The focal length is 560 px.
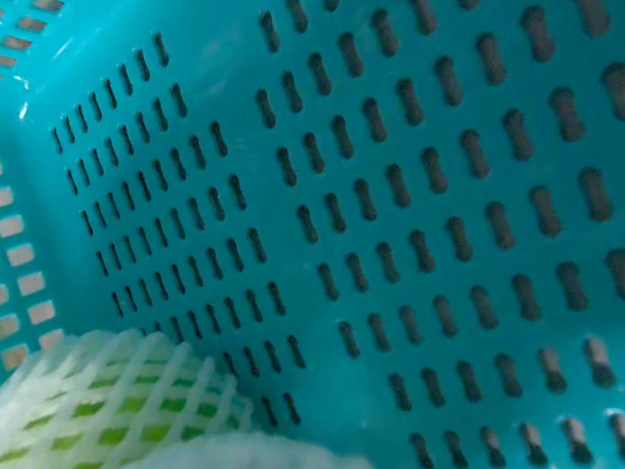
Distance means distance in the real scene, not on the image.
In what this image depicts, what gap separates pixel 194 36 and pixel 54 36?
5.4 centimetres

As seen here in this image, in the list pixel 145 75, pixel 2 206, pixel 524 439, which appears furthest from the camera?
pixel 2 206

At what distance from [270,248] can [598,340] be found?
7.8cm

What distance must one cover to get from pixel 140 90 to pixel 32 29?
3.9 cm

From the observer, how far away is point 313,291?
0.498 ft

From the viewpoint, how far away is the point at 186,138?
16.2 centimetres

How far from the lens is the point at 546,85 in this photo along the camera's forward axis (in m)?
0.116

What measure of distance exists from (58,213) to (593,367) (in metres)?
0.173

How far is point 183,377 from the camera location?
0.499 feet

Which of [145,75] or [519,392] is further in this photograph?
[145,75]

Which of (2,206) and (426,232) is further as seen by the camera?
(2,206)

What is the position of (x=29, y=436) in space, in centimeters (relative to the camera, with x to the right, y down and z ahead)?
(-6.9, 4.6, 12.6)

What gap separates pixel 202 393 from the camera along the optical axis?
0.500ft

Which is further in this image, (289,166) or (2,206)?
(2,206)

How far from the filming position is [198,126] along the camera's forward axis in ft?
0.522

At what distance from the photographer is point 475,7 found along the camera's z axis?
0.392 ft

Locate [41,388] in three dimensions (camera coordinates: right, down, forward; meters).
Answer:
(-0.072, 0.038, 0.137)

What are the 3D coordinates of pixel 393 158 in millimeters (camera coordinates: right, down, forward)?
(17, -16, 134)

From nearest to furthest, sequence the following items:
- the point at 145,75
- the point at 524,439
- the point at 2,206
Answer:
the point at 524,439
the point at 145,75
the point at 2,206

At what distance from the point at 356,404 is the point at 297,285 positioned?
0.110 feet

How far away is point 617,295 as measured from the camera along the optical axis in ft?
0.387

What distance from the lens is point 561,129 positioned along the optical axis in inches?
4.60

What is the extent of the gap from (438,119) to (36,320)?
154mm
